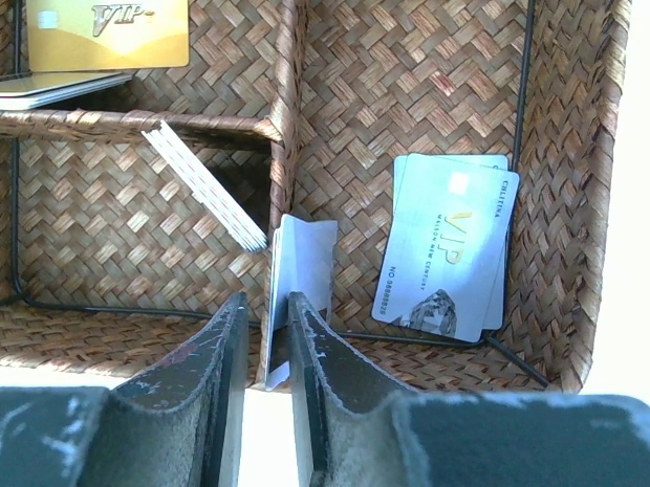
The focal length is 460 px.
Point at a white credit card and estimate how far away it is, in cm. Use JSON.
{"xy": [454, 203], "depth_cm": 22.1}
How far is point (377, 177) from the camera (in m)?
0.228
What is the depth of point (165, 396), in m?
0.069
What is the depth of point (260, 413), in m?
0.243
